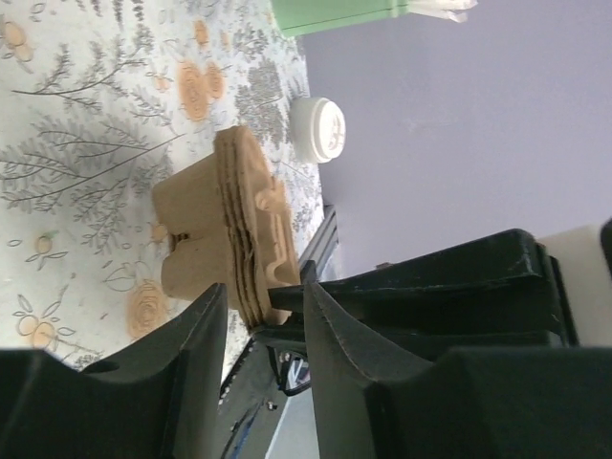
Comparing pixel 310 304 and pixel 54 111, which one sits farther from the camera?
pixel 54 111

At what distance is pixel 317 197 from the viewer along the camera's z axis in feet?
2.257

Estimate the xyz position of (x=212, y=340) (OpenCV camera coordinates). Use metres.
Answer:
(-0.024, 0.028, 0.102)

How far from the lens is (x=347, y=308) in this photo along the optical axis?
19.7 cm

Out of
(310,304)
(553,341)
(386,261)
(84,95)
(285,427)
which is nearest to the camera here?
(310,304)

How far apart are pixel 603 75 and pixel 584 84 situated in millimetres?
24

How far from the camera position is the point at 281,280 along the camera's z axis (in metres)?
0.200

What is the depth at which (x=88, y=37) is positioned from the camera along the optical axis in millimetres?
212

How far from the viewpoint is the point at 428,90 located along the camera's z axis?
0.688 meters

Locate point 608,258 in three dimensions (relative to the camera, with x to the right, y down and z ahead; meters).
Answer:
(0.119, 0.012, 0.171)

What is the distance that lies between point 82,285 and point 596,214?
0.764 metres

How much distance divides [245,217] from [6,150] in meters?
0.106

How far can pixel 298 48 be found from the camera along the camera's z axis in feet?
1.993

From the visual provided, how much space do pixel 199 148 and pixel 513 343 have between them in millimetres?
254

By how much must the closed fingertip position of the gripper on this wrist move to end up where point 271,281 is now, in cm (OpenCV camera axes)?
(-0.2, 0.4, 4.1)

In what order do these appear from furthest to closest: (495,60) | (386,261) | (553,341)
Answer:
(386,261) > (495,60) > (553,341)

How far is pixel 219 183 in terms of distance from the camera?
0.187m

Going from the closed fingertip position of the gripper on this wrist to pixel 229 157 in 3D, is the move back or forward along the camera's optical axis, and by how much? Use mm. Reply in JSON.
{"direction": "forward", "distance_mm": 37}

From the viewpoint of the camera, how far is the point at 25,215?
172mm

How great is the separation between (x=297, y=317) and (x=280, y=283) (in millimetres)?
18

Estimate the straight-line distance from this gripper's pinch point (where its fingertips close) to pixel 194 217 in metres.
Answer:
0.074

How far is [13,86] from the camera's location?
0.554 ft

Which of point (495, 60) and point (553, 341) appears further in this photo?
point (495, 60)

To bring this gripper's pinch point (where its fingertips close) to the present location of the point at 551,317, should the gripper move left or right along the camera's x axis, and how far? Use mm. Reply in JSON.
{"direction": "right", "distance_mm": 110}

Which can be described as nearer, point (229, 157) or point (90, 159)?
point (229, 157)

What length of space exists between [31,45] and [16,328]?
128mm

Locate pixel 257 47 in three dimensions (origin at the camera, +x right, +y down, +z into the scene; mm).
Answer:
(-54, -201, 450)
